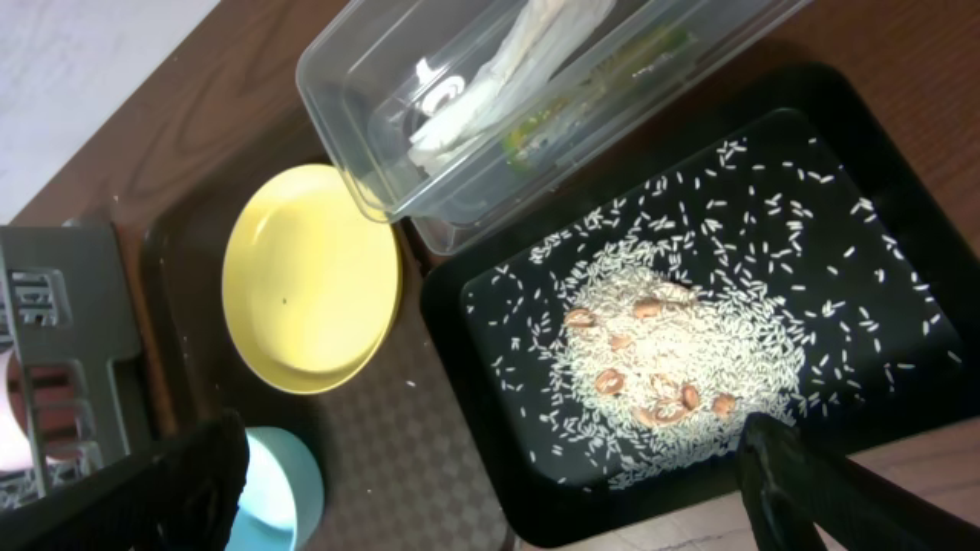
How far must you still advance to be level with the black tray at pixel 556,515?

That'd be 154 millimeters.

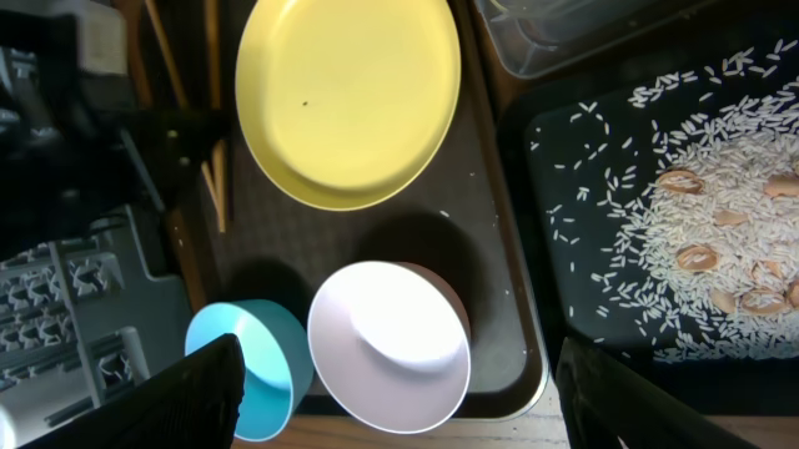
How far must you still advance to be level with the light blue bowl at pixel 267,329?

That'd be 175 millimeters.

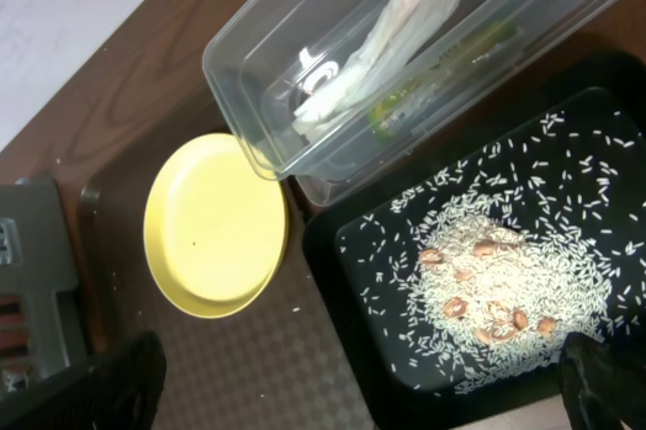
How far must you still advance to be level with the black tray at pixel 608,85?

That'd be 221 millimeters.

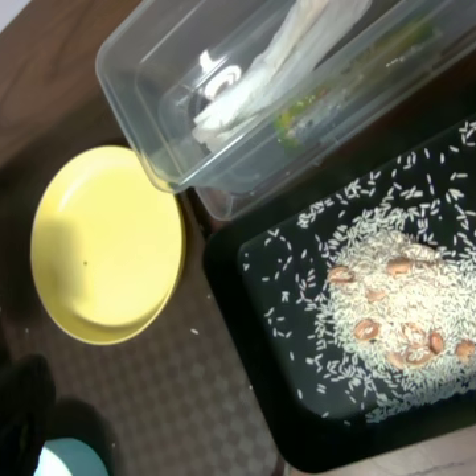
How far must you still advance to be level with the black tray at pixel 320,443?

That'd be 155 millimeters.

